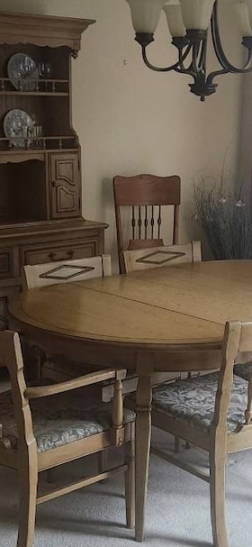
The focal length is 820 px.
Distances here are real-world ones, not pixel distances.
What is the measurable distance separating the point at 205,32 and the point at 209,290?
3.27 ft

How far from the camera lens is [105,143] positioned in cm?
538

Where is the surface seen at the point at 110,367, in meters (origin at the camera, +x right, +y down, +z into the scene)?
(-0.05, 0.33, 2.82)

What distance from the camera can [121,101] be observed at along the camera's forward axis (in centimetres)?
543

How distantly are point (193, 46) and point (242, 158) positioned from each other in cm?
315

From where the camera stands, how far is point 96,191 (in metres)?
5.37

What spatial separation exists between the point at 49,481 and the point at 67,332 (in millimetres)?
780

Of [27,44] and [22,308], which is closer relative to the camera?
[22,308]

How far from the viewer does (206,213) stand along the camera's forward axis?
5873mm

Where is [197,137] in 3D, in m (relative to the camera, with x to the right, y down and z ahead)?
(0.51, -0.96, 5.96)

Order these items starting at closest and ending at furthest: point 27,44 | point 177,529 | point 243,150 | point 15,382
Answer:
point 15,382 < point 177,529 < point 27,44 < point 243,150

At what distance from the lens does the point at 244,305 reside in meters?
3.13

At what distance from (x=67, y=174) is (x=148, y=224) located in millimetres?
985

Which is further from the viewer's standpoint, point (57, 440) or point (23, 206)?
point (23, 206)

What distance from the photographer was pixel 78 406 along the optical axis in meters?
2.91

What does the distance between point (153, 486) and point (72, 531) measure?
0.49 metres

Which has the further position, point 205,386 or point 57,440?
point 205,386

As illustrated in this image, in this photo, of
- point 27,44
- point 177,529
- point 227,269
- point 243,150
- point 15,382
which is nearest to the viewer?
point 15,382

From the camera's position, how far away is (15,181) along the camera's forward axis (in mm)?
4922

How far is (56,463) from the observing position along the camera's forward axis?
2625 millimetres

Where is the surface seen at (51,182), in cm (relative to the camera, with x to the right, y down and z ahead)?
(-42, -50, 468)

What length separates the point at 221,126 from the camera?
6111 mm

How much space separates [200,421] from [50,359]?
829mm
